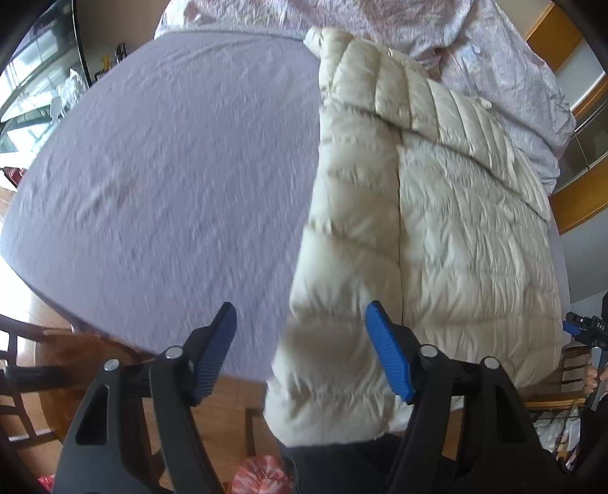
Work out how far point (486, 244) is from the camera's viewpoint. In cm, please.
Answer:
About 17.7 cm from the camera.
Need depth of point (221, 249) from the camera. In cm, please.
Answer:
Looks like 14.7 cm.
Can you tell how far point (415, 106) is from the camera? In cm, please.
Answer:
It's roughly 20.8 cm from the lens.
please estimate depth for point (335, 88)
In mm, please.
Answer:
Estimated at 191 mm.
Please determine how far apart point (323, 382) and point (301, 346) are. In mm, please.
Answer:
Around 26 mm.
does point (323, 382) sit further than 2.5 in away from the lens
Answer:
yep
